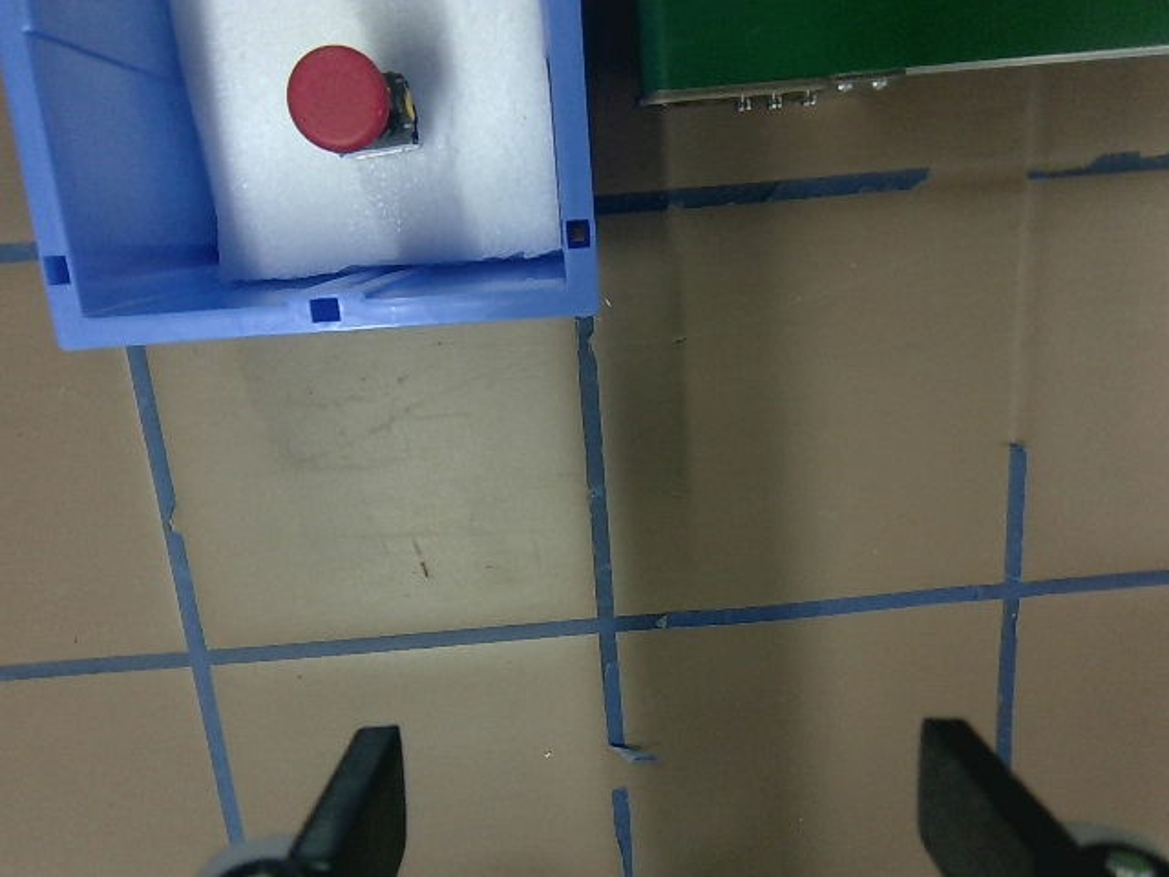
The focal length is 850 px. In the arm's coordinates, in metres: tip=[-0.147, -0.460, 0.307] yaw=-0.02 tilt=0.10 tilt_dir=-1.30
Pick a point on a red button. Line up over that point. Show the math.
Red button: at (338, 95)
Where the gripper would land: (599, 429)
Gap right in the picture ≈ -0.098 m
Gap up in the picture ≈ 0.154 m
Picture right, in the arm's axes = (cos(yaw), sin(yaw)) = (cos(-0.02), sin(-0.02)) = (1.000, -0.020)
Picture up, in the arm's axes = (-sin(yaw), cos(yaw)) = (0.020, 1.000)
Move = gap right * picture right + gap up * picture up = -0.098 * (1.000, -0.020) + 0.154 * (0.020, 1.000) = (-0.095, 0.156) m
Goal = tip + move = (-0.147, -0.460) + (-0.095, 0.156) = (-0.242, -0.304) m
Distance to move = sqrt((-0.095)^2 + 0.156^2) = 0.183 m
Lined up before the move (within 0.02 m)? 0.183 >= 0.02, so no
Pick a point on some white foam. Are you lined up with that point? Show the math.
White foam: at (305, 211)
Where the gripper would land: (599, 429)
Gap right in the picture ≈ -0.137 m
Gap up in the picture ≈ 0.118 m
Picture right, in the arm's axes = (cos(yaw), sin(yaw)) = (cos(-0.02), sin(-0.02)) = (1.000, -0.020)
Picture up, in the arm's axes = (-sin(yaw), cos(yaw)) = (0.020, 1.000)
Move = gap right * picture right + gap up * picture up = -0.137 * (1.000, -0.020) + 0.118 * (0.020, 1.000) = (-0.135, 0.121) m
Goal = tip + move = (-0.147, -0.460) + (-0.135, 0.121) = (-0.282, -0.339) m
Distance to move = sqrt((-0.135)^2 + 0.121^2) = 0.181 m
Lined up (within 0.02 m)? 0.181 >= 0.02, so no
